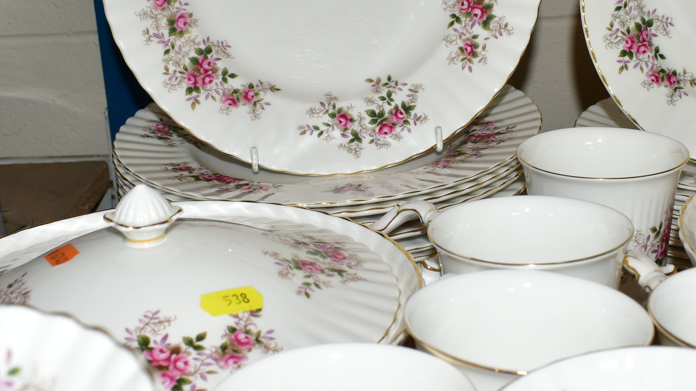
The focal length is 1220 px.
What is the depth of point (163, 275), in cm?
54.3
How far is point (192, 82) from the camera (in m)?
0.752
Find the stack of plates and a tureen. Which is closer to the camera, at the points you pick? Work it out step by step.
Stack of plates: at (337, 192), depth ≈ 70.3 cm
Tureen: at (197, 283), depth ≈ 54.2 cm
Depths: 54.2 < 70.3
Closer: tureen
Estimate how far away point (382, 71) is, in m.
0.772
